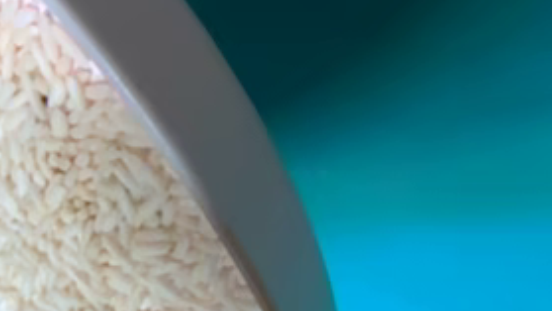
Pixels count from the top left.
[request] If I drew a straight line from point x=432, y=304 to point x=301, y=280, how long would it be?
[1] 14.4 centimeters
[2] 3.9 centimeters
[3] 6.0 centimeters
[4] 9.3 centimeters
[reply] [1] 14.4 centimeters
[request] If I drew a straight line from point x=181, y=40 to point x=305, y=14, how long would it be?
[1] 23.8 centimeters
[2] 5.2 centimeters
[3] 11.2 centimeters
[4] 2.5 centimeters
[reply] [3] 11.2 centimeters
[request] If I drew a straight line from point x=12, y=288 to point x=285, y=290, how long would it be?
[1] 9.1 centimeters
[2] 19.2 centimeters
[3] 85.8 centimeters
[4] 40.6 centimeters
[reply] [1] 9.1 centimeters
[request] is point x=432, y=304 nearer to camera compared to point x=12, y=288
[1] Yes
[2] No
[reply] [2] No
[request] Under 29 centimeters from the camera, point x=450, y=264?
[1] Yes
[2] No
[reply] [1] Yes
